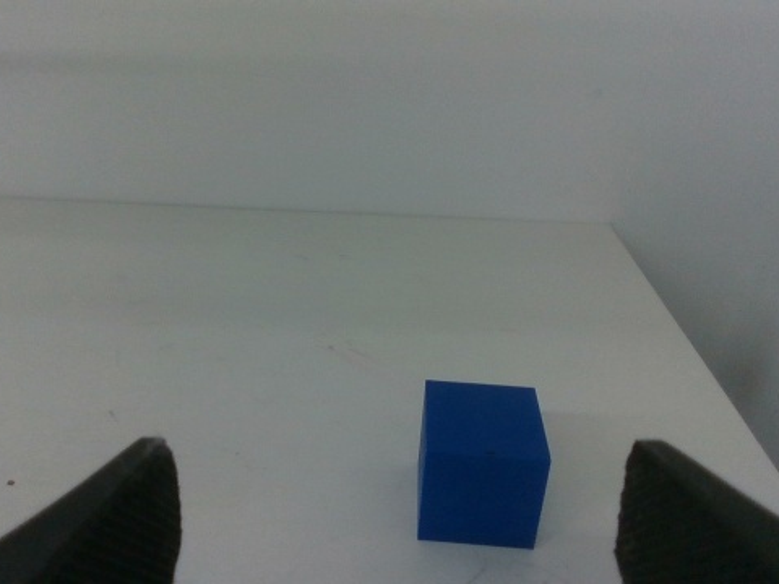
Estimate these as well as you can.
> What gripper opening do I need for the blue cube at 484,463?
0.051 m
